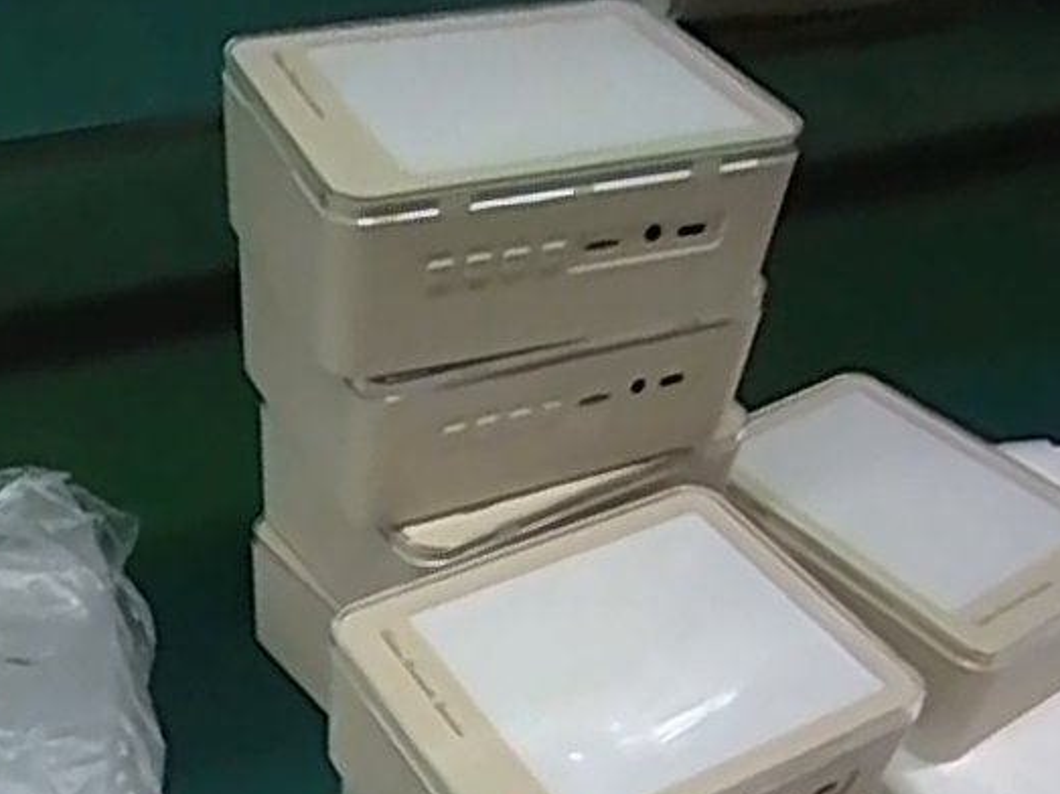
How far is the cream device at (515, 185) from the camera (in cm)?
41.1
